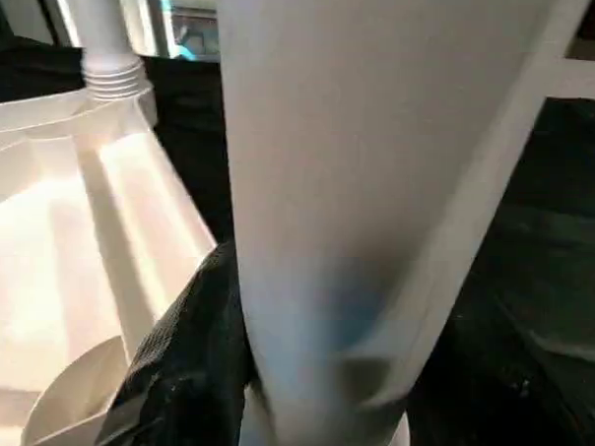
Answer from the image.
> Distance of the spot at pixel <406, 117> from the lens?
About 4.3cm.
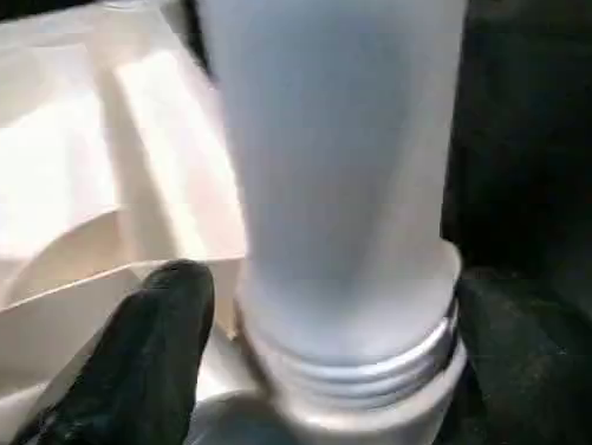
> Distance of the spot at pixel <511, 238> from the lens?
About 20.0cm.
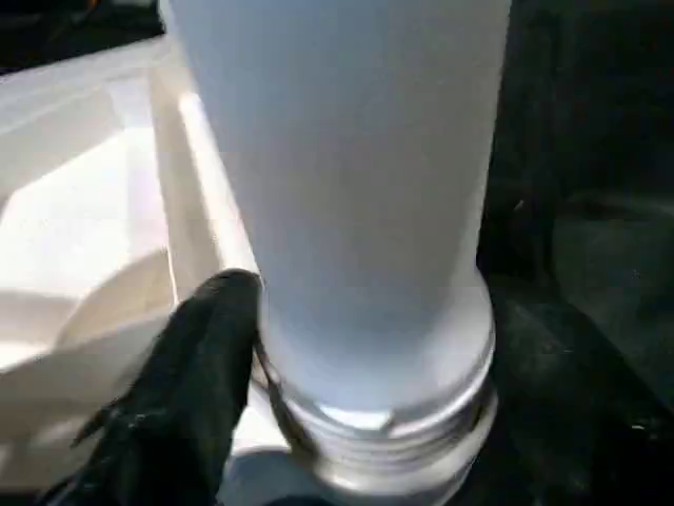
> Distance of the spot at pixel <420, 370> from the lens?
About 7.7cm.
